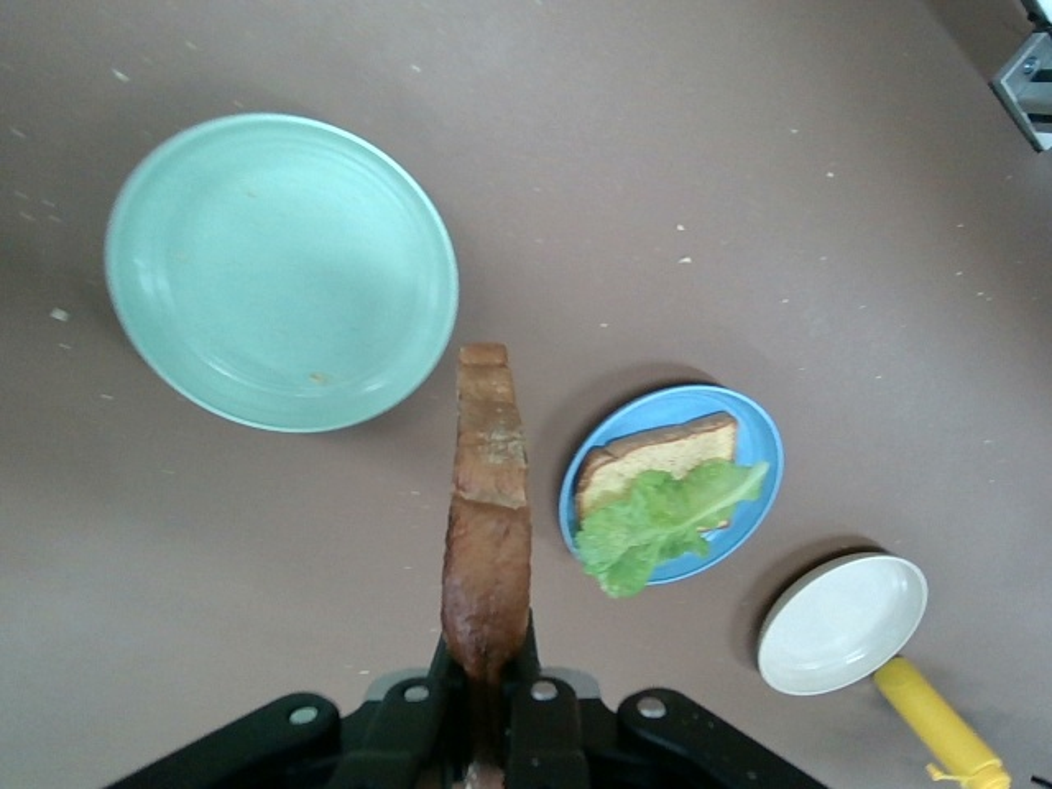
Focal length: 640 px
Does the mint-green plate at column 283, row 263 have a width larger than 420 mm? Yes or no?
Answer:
No
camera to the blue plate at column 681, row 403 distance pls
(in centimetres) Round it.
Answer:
It's roughly 51 cm from the lens.
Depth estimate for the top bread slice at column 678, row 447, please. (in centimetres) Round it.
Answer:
It's about 51 cm away.
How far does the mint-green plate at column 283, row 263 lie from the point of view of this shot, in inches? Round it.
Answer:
Around 16 in.
